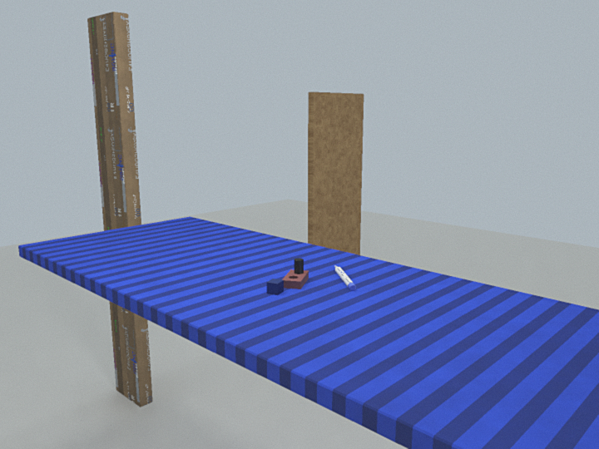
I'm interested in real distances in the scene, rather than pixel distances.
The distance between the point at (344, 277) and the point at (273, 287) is 15.0 centimetres.
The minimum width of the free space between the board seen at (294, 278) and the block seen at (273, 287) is 1.8 centimetres.
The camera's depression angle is 12°.
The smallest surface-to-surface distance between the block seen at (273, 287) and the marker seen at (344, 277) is 12.0 centimetres.
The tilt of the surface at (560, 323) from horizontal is 0°.
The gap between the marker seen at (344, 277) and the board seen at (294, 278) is 6.0 centimetres.
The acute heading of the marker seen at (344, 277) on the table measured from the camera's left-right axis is 81°.
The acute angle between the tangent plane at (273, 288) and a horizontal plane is 90°.
